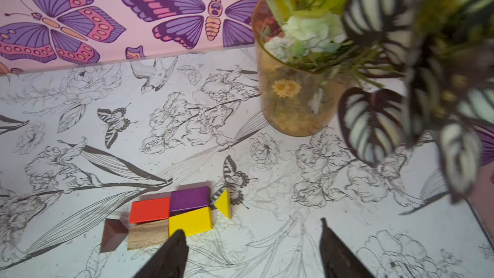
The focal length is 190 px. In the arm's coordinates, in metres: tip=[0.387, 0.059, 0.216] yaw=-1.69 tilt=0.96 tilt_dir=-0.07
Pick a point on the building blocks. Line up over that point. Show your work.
Building blocks: pixel (150, 209)
Where the gripper would land: (263, 241)
Error right in the image ~ -0.174 m
Error up in the image ~ 0.040 m
Image right, in the arm's axes = (cos(yaw), sin(yaw)) = (cos(-1.69), sin(-1.69)) = (-0.119, -0.993)
Image up, in the arm's axes = (-sin(yaw), cos(yaw)) = (0.993, -0.119)
Move = error right * image right + error up * image up = -0.174 * (-0.119, -0.993) + 0.040 * (0.993, -0.119) = (0.060, 0.168) m
New position = tip + move = (0.387, 0.059) + (0.060, 0.168) = (0.447, 0.227) m
Length of the move = sqrt(0.060**2 + 0.168**2) = 0.178 m
Already lined up (within 0.02 m)? 0.178 >= 0.02, so no
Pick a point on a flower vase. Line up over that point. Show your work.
Flower vase: pixel (294, 104)
Where the gripper would land: (263, 241)
Error right in the image ~ 0.049 m
Error up in the image ~ 0.161 m
Image right, in the arm's axes = (cos(yaw), sin(yaw)) = (cos(-1.69), sin(-1.69)) = (-0.119, -0.993)
Image up, in the arm's axes = (-sin(yaw), cos(yaw)) = (0.993, -0.119)
Move = error right * image right + error up * image up = 0.049 * (-0.119, -0.993) + 0.161 * (0.993, -0.119) = (0.154, -0.068) m
New position = tip + move = (0.387, 0.059) + (0.154, -0.068) = (0.541, -0.009) m
Length of the move = sqrt(0.154**2 + (-0.068)**2) = 0.168 m
Already lined up (within 0.02 m)? 0.168 >= 0.02, so no
